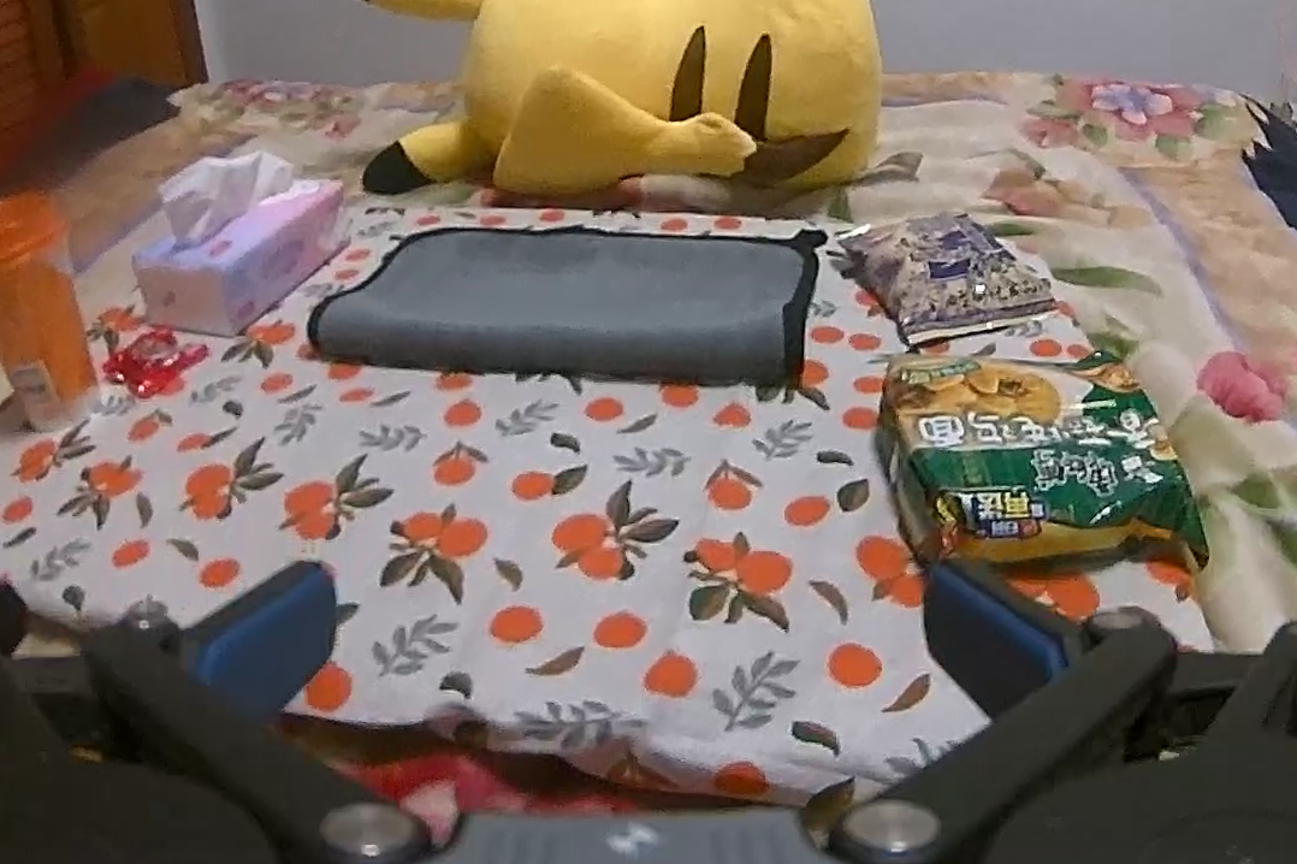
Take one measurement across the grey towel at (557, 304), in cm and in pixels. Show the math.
True size ≈ 29.9 cm
Endpoints: (323, 302), (808, 307)
Size in the image = √((808 - 323)² + (307 - 302)²) = 485 px
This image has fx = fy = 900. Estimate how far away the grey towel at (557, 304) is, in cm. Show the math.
Depth = focal length · true size / size in the image = 900 · 29.9 / 485 = 55.5 cm
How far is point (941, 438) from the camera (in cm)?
38.2
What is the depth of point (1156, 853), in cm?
4.7
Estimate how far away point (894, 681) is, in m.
0.32
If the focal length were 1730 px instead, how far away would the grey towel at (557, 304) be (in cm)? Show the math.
Depth = focal length · true size / size in the image = 1730 · 29.9 / 485 = 106.7 cm
